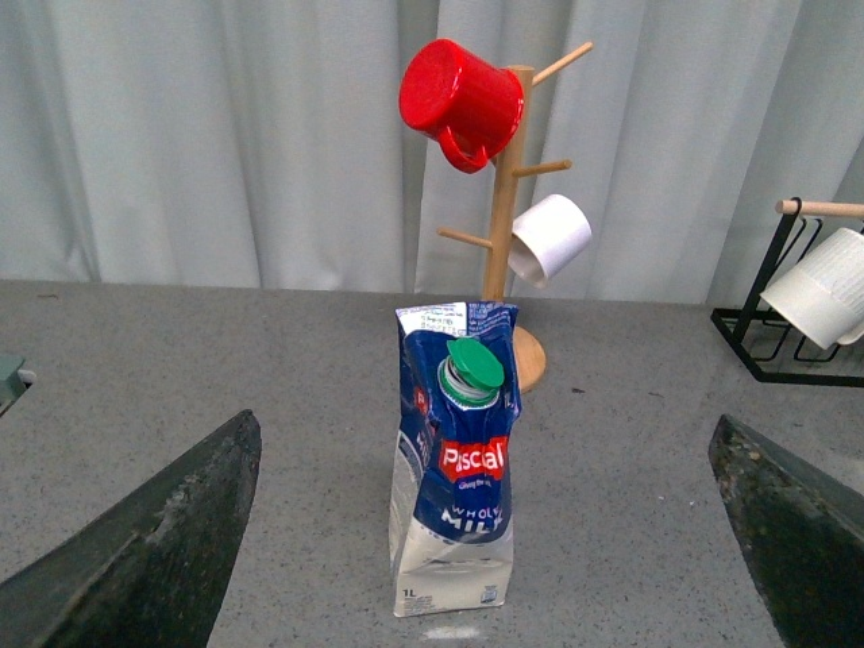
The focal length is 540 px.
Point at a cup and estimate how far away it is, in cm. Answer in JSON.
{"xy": [461, 100], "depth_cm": 38.0}
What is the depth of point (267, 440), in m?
0.472
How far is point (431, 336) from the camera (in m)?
0.270
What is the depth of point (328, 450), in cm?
46.7
